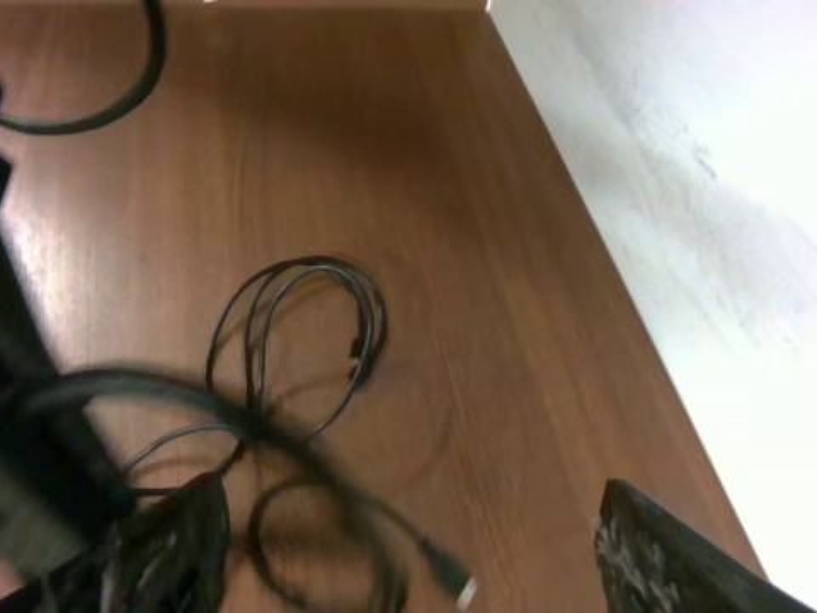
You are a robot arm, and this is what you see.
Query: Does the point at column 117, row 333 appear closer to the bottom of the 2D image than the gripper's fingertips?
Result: no
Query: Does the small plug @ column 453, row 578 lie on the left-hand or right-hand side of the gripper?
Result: right
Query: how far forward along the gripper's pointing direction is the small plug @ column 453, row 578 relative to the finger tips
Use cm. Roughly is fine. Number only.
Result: 24
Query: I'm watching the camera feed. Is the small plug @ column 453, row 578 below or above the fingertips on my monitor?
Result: below
